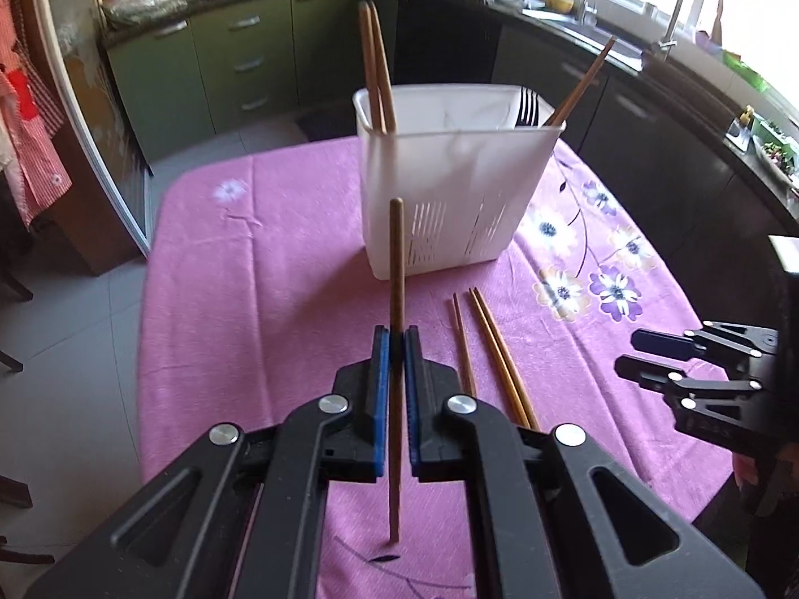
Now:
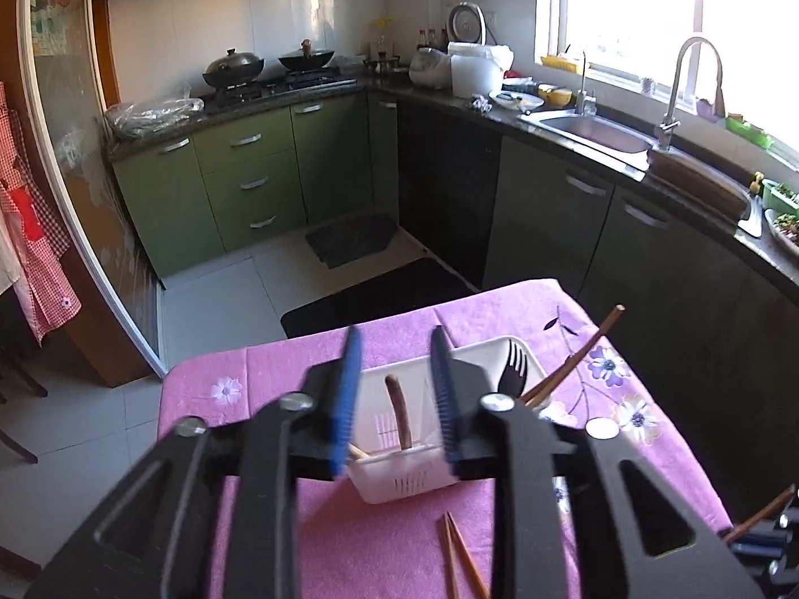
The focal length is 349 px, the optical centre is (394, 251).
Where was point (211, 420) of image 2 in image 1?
[211, 216]
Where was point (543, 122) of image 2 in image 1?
[544, 19]
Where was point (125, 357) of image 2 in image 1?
[112, 233]
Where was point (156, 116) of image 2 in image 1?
[154, 3]
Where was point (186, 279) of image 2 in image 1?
[174, 163]
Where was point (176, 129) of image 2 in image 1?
[174, 13]
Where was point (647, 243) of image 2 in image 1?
[636, 134]
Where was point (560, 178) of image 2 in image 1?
[556, 66]
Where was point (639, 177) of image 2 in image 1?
[633, 73]
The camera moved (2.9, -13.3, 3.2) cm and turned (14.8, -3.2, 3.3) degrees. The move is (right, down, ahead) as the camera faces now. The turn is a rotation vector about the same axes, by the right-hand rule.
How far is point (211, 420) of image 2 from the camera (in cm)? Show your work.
Same point in image 1: (211, 216)
Lens distortion: too large to triangulate
Depth by eye ≈ 33.2 cm
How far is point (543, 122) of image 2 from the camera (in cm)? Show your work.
Same point in image 1: (544, 19)
Lens distortion: too large to triangulate
Depth by eye ≈ 99.7 cm
